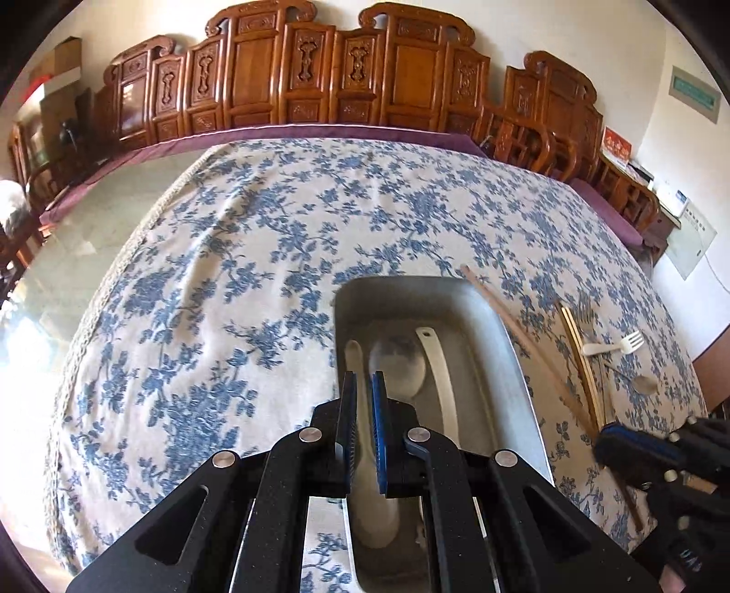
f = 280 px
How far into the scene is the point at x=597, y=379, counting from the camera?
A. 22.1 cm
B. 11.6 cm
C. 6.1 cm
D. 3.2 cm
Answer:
A
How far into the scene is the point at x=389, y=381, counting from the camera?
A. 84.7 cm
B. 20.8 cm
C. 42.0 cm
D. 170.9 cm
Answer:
B
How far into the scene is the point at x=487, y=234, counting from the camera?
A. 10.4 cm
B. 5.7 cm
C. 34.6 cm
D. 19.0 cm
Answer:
C
